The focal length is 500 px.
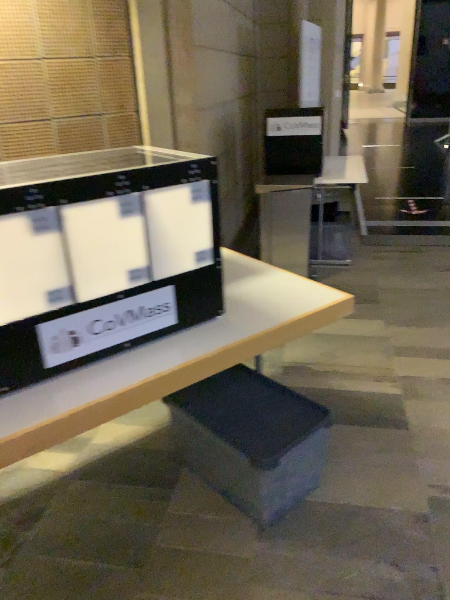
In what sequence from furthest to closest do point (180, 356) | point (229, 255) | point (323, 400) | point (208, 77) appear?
1. point (208, 77)
2. point (323, 400)
3. point (229, 255)
4. point (180, 356)

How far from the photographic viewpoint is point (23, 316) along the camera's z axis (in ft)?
4.15

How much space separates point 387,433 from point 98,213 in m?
1.60

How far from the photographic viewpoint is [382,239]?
4.76 meters

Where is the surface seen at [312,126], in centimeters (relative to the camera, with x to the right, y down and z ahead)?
(68, -130, 390)

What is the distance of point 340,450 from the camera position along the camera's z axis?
214 centimetres

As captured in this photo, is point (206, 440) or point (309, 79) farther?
point (309, 79)

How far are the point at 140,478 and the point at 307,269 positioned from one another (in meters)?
2.37

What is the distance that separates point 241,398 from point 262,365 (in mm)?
714

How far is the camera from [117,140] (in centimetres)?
250

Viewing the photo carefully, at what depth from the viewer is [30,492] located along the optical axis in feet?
6.51

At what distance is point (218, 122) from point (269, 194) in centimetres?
97

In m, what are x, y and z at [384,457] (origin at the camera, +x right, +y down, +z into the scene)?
(0.66, 0.67, 2.06)

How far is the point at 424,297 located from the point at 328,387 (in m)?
1.31

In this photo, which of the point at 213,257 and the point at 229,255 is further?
the point at 229,255

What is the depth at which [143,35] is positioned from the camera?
2.41m

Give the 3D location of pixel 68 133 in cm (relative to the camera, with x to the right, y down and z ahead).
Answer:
(-73, -75, 234)

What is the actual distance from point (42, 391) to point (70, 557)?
736 millimetres

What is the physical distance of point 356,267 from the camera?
409 cm

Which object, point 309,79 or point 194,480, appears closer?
point 194,480

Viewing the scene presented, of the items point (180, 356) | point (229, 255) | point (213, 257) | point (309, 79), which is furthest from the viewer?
point (309, 79)

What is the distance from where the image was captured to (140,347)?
1.49 metres

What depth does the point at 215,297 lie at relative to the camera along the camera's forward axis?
5.32 feet
